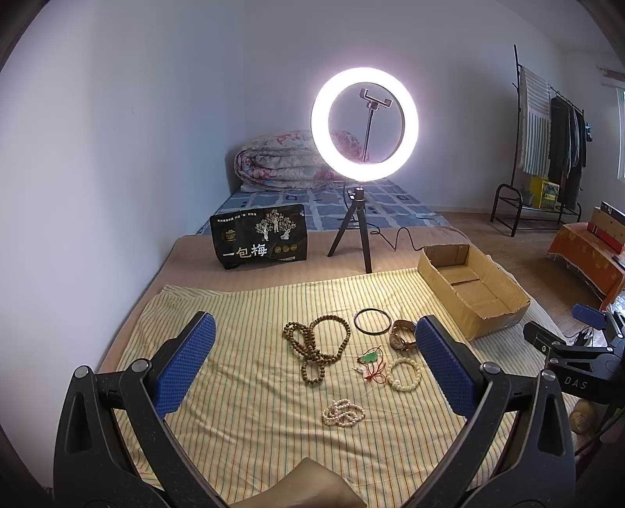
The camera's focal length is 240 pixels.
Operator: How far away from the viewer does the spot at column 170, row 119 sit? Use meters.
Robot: 0.579 m
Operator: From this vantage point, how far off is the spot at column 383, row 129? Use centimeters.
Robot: 164.2 cm
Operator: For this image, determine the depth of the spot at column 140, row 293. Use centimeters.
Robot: 47.9 cm
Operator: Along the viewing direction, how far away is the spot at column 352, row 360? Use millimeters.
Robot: 345 mm
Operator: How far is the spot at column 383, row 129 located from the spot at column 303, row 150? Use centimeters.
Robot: 83.8 cm
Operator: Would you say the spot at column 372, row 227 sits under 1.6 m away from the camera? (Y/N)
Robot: Y
